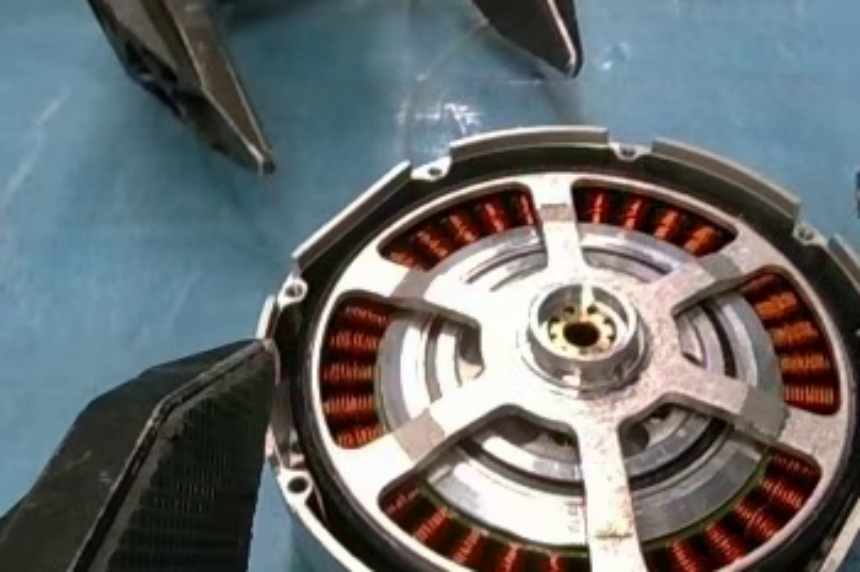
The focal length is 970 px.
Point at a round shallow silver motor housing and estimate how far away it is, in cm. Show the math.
Pixel: (593, 428)
Endpoints: (290, 277), (846, 555)
Span in pixels = √((846 − 290)² + (555 − 277)²) = 622 px
Real span ≈ 8.9 cm
Distance from the camera = focal length × real span ÷ span in pixels = 970 × 8.9 ÷ 622 = 13.9 cm
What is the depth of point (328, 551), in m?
0.121
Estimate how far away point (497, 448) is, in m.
0.133
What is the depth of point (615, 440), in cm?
13.1
